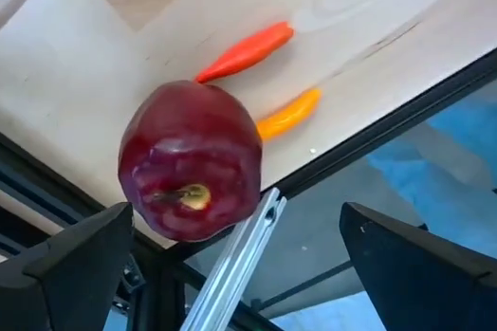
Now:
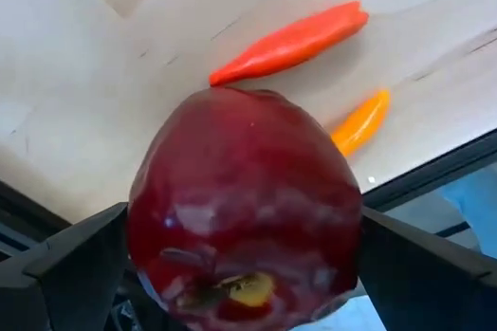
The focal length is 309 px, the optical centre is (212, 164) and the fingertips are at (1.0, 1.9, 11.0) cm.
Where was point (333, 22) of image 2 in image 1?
[270, 35]
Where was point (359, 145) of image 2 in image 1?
[298, 122]
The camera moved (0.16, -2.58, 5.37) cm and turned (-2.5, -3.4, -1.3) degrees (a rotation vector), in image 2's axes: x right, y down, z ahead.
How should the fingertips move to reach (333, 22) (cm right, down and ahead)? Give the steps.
Match in image 1: (270, 35)
Lens distortion: small
With the camera's turn undone = (270, 35) rotated by (2.5, 3.4, 1.3) degrees = (294, 19)
Shift in x = 294 − 333 = -39 px
Pixels from centre = 294 − 212 = 82 px
Depth = (focal length × move right − pixels from centre × move ahead) ÷ shift = (309 × 0.16 − 82 × 5.37) ÷ (-39) = (49.44 − 440.34) ÷ (-39) = -390.9 ÷ (-39) = 10.0 cm
Right of the camera = (x − centre x) × depth ÷ focal length = (333 − 212) × 10.0 ÷ 309 = 3.9 cm
Down from the camera = (y − centre y) × depth ÷ focal length = (22 − 164) × 10.0 ÷ 309 = -4.6 cm
Offset = (right, down, depth) − fingertips = (3.9, -4.6, 10.0) − (1.0, 1.9, 11.0) = (2.9, -6.5, -1.0) cm
Between the fingers? no
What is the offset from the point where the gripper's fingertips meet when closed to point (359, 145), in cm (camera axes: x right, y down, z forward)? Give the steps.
Match in image 1: (298, 122)
Lens distortion: small
With the camera's turn undone = (298, 122) rotated by (2.5, 3.4, 1.3) degrees = (320, 109)
Shift in x = 320 − 359 = -39 px
Pixels from centre = 320 − 212 = 108 px
Depth = (focal length × move right − pixels from centre × move ahead) ÷ shift = (309 × 0.16 − 108 × 5.37) ÷ (-39) = (49.44 − 579.96) ÷ (-39) = -530.52 ÷ (-39) = 13.6 cm
Right of the camera = (x − centre x) × depth ÷ focal length = (359 − 212) × 13.6 ÷ 309 = 6.5 cm
Down from the camera = (y − centre y) × depth ÷ focal length = (145 − 164) × 13.6 ÷ 309 = -0.8 cm
Offset = (right, down, depth) − fingertips = (6.5, -0.8, 13.6) − (1.0, 1.9, 11.0) = (5.5, -2.7, 2.6) cm
Between the fingers? no
